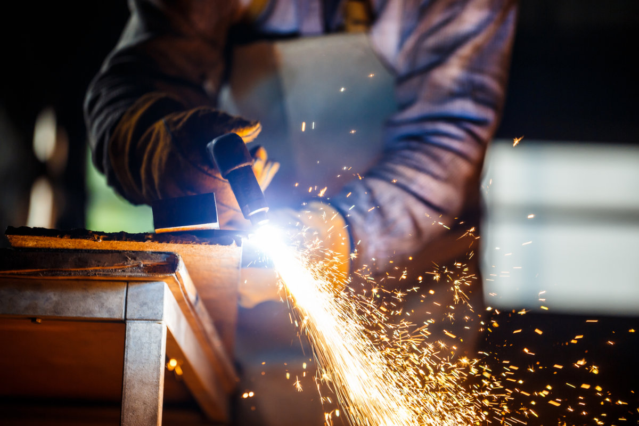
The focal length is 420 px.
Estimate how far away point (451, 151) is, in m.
0.67
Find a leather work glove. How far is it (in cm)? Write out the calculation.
Location: (178, 154)
Edge pixels: (111, 140), (275, 172)
Size in the image = sqrt((275 - 111)^2 + (172 - 140)^2) = 167 px
Physical size ≈ 22.0 cm
Depth = focal length * physical size / size in the image = 420 * 22.0 / 167 = 55.3 cm
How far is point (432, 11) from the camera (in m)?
0.71
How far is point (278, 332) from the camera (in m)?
0.72
